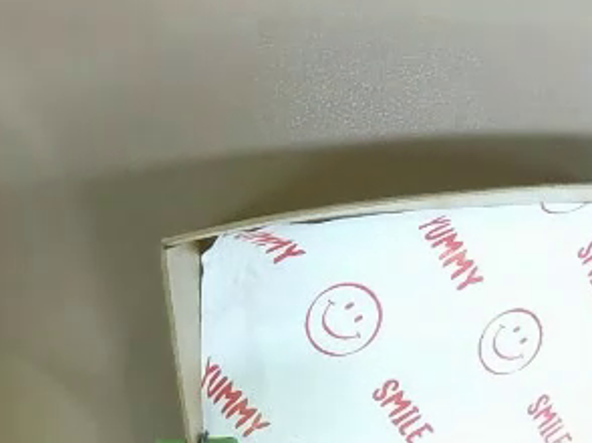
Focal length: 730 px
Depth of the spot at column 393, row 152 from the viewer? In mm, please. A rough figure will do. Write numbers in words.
One hundred sixty-three millimetres
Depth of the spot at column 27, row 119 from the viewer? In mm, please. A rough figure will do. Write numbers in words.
One hundred forty-three millimetres
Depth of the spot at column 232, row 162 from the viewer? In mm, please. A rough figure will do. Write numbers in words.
One hundred fifty-five millimetres
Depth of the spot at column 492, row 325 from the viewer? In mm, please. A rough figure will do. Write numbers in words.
One hundred seventy-six millimetres
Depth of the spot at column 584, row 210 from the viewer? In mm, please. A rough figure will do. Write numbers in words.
One hundred sixty-nine millimetres
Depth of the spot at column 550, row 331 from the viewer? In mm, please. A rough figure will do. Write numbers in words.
One hundred seventy-nine millimetres
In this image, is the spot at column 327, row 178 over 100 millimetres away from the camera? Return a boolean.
True
